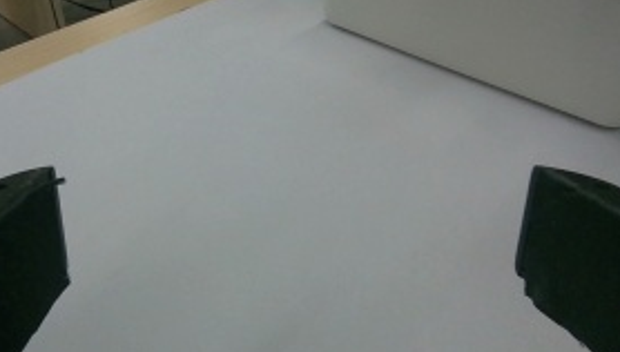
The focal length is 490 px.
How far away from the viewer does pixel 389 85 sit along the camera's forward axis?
393 mm

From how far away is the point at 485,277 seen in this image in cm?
26.4

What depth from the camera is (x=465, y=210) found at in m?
0.298

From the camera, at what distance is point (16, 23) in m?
1.754

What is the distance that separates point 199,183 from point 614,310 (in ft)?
0.794

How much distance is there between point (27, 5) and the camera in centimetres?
158.4

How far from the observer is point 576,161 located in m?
0.337

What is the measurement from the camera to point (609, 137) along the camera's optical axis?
359 mm

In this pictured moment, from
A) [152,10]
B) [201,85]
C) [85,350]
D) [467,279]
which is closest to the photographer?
[85,350]

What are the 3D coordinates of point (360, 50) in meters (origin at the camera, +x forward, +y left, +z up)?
(0.434, -0.043, 0.112)

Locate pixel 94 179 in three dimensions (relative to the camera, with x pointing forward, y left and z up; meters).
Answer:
(0.291, 0.135, -0.002)

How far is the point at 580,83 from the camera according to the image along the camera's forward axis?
0.347m

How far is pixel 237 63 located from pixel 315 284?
8.86 inches

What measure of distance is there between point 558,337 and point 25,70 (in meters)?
0.444

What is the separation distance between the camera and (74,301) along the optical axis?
0.228m

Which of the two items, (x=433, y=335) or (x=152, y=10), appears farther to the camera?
(x=152, y=10)

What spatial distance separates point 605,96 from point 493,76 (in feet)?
0.237

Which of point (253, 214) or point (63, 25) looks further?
point (63, 25)

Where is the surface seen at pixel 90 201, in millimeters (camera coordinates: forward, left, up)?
(277, 131, -16)

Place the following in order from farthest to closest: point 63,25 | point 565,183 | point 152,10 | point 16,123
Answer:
point 63,25
point 152,10
point 16,123
point 565,183

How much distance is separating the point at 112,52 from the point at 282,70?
0.153m

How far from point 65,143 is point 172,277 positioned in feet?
0.456
